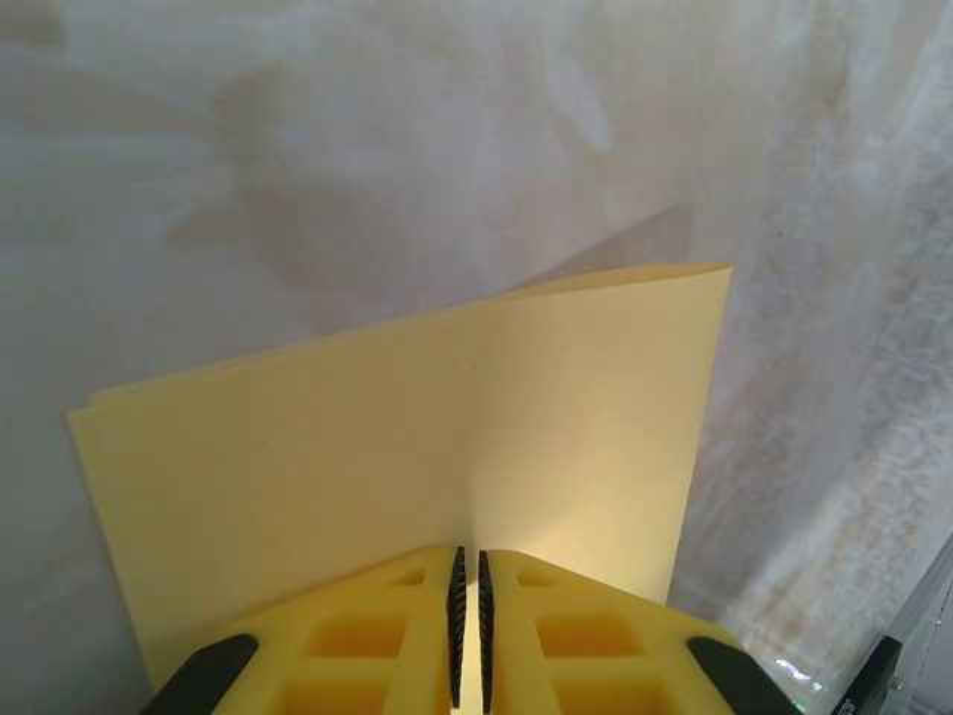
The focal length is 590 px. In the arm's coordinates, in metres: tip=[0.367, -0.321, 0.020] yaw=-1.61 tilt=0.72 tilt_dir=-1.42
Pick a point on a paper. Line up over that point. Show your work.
Paper: at (527, 420)
Spot straight below the gripper: (462, 569)
Offset right in the picture ~ 0.012 m
Offset up in the picture ~ 0.023 m
Picture right, in the arm's axes = (cos(yaw), sin(yaw)) = (cos(-1.61), sin(-1.61)) = (-0.039, -0.999)
Picture up, in the arm's axes = (-sin(yaw), cos(yaw)) = (0.999, -0.039)
Move = offset right * picture right + offset up * picture up = 0.012 * (-0.039, -0.999) + 0.023 * (0.999, -0.039) = (0.023, -0.013) m
Goal = tip + move = (0.367, -0.321) + (0.023, -0.013) = (0.390, -0.334) m
Distance to move = sqrt(0.023**2 + (-0.013)**2) = 0.026 m
Lined up to begin with (within 0.02 m)? 0.026 >= 0.02, so no
